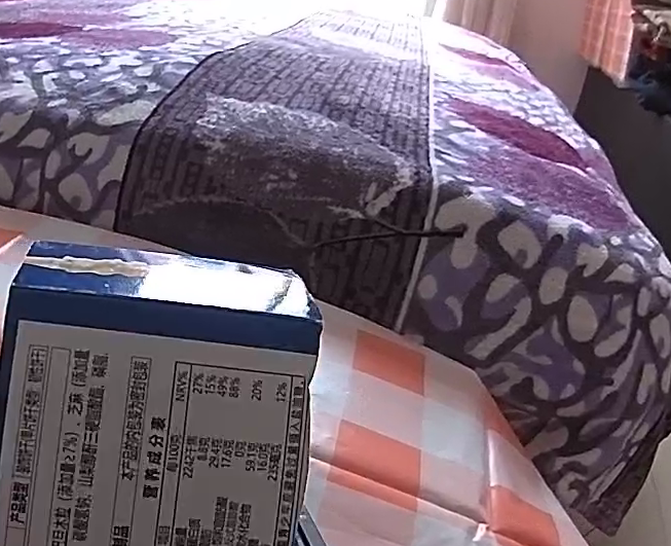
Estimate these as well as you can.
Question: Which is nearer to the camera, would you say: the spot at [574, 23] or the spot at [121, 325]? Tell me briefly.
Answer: The closer one is the spot at [121, 325].

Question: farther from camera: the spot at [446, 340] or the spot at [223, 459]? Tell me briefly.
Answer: The spot at [446, 340] is deeper.

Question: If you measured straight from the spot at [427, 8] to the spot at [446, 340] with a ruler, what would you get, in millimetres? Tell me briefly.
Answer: My estimate is 2109 millimetres.

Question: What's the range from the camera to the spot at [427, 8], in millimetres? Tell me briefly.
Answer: Somewhere near 2313 millimetres.

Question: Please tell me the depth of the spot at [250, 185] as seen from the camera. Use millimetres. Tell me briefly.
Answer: 518 millimetres.

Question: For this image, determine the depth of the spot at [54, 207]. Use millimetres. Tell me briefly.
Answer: 535 millimetres, roughly.

